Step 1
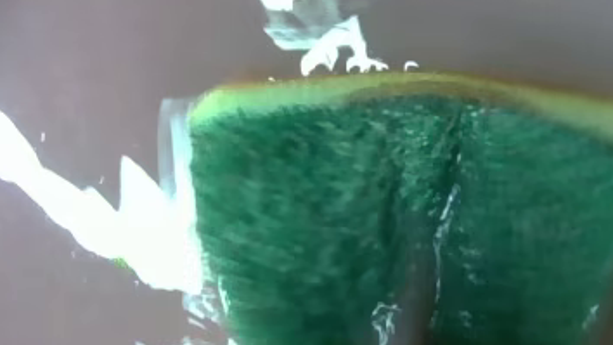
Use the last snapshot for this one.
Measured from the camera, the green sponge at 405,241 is 78 millimeters away.
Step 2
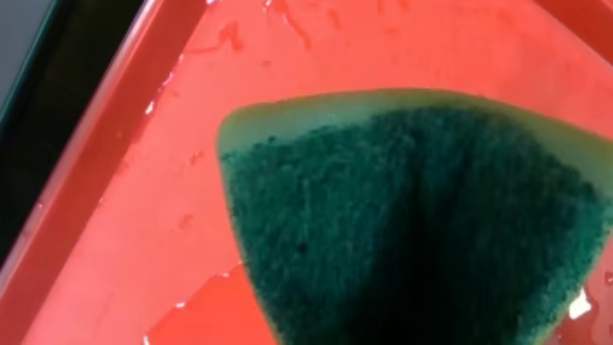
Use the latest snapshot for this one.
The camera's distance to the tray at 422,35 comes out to 194 millimeters.
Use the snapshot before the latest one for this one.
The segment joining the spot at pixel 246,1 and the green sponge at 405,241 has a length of 45 millimeters.
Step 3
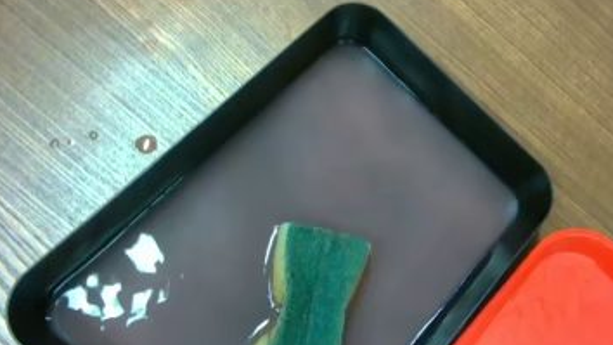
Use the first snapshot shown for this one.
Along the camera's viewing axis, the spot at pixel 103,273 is 105 millimeters out.
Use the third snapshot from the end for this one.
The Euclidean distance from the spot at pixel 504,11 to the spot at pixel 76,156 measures 73 millimeters.
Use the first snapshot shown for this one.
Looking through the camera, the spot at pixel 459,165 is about 74 millimeters away.
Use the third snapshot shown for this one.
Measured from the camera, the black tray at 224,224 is 350 millimeters away.
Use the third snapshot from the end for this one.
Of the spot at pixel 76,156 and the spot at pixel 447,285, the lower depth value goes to the spot at pixel 447,285.
